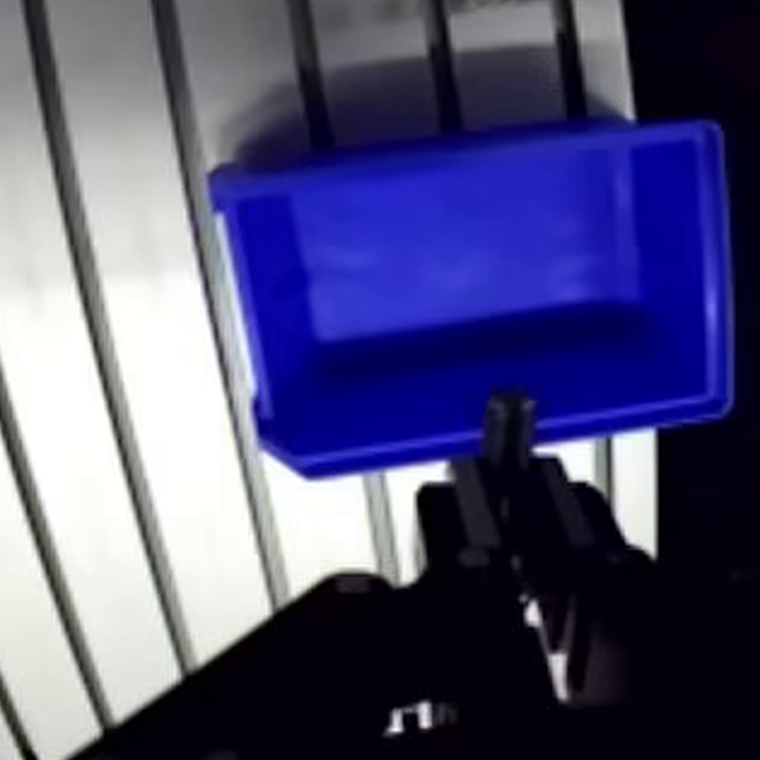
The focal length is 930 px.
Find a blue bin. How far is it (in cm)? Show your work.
Position in the image: (466, 266)
Opposite edges: (246, 325), (727, 261)
Size in pixels = sqrt((727 - 246)**2 + (325 - 261)**2) = 485 px
Physical size ~ 17.0 cm
Distance = focal length * physical size / size in pixels = 930 * 17.0 / 485 = 32.6 cm
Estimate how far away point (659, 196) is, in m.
0.322
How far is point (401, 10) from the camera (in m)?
0.325
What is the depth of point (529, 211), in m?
0.353
